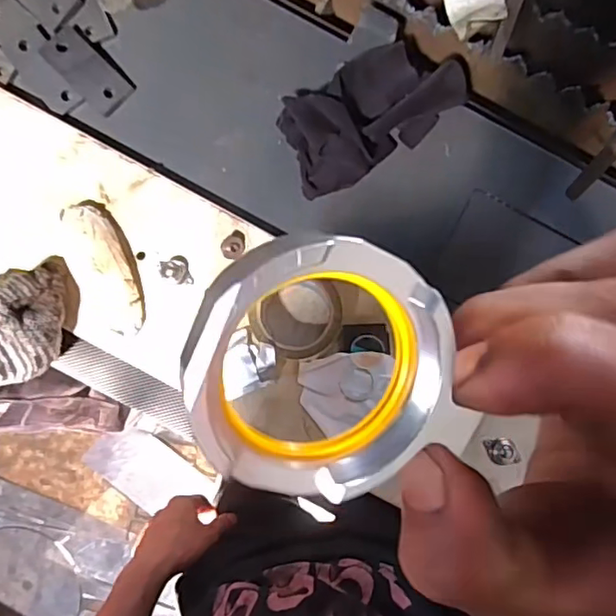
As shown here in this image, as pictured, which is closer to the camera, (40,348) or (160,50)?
(40,348)

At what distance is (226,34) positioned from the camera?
0.758m

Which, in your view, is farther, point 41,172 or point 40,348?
point 41,172

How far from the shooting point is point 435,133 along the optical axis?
0.723m

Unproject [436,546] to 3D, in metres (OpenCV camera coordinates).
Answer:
(0.026, 0.048, 0.105)

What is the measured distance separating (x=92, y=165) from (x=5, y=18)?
0.700 feet

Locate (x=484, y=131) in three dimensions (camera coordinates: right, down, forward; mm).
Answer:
(216, -206, 708)

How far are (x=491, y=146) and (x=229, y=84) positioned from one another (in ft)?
1.068

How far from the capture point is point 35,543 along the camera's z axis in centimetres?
150.2

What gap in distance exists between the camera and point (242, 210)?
28.35 inches

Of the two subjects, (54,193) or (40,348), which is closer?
(40,348)

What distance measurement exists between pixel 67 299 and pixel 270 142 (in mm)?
301

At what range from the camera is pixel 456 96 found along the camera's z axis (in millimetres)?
726

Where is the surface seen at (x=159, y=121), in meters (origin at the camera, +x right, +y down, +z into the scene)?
(-0.173, -0.216, 0.752)

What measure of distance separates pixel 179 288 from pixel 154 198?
111 millimetres

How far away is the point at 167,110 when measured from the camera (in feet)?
2.477

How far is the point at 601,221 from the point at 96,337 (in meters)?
0.623

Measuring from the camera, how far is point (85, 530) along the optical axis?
1506 millimetres

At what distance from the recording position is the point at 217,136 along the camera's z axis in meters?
0.741

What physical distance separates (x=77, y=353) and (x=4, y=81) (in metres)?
0.333

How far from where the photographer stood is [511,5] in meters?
0.518
